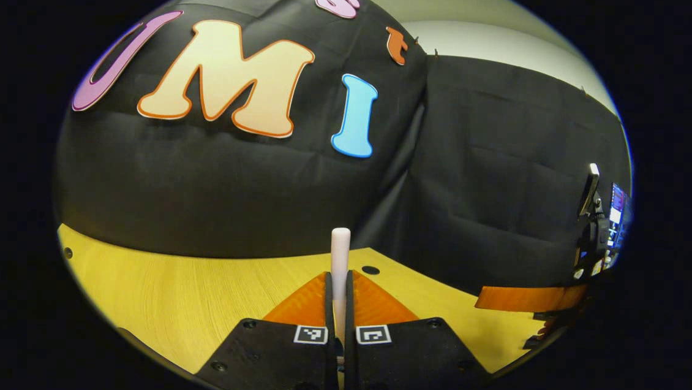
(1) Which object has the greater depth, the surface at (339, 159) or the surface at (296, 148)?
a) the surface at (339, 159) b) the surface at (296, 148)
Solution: a
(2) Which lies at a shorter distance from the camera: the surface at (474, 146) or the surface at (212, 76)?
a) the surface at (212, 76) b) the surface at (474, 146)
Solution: a
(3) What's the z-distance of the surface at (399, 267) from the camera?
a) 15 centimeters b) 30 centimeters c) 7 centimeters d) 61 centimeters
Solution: d
